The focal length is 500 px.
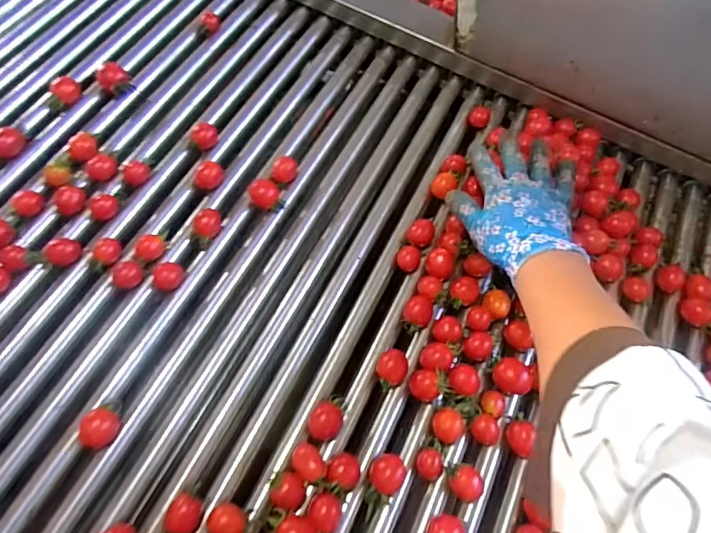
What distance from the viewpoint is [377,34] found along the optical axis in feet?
2.08

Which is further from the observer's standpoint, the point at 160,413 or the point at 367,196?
the point at 367,196

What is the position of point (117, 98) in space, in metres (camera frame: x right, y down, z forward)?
(-0.256, -0.181, 0.522)

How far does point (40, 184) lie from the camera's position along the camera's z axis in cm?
46.5

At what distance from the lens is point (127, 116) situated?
1.728 feet

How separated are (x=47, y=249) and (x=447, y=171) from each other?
1.316 ft

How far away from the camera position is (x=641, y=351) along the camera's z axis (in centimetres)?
26.9

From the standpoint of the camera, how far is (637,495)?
218 mm

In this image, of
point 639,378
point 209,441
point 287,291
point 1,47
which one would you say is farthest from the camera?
point 1,47

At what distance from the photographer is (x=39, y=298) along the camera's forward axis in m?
0.43

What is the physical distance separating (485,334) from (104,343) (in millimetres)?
346

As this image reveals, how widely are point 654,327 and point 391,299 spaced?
0.899 ft

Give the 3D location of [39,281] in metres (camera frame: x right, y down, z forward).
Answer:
(-0.284, 0.014, 0.434)

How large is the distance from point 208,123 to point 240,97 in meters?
0.07

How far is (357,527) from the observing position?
400 mm

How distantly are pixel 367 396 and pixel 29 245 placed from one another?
13.46 inches

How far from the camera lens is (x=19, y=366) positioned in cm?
40.5

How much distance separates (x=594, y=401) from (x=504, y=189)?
0.26m

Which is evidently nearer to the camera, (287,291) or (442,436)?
(442,436)

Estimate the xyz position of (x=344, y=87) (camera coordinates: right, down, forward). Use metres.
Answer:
(-0.014, -0.218, 0.601)

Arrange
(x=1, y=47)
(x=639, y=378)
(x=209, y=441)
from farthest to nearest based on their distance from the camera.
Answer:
1. (x=1, y=47)
2. (x=209, y=441)
3. (x=639, y=378)

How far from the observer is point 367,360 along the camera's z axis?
463 mm

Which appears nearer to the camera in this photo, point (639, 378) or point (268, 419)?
point (639, 378)
